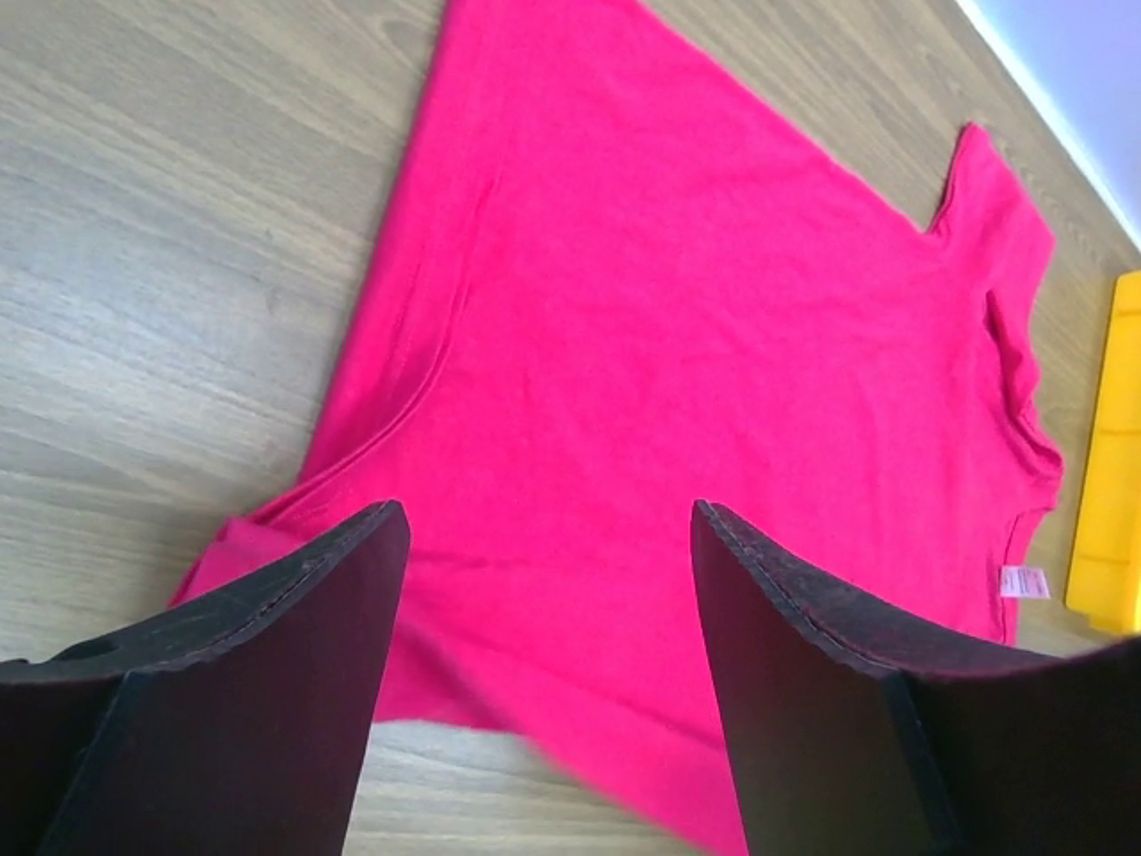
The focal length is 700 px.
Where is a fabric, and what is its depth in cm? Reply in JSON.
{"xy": [639, 307], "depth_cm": 36.6}
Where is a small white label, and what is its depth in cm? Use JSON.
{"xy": [1024, 580], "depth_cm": 59.9}
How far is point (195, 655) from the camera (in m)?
0.071
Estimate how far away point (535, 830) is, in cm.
34.1
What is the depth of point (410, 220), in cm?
29.8
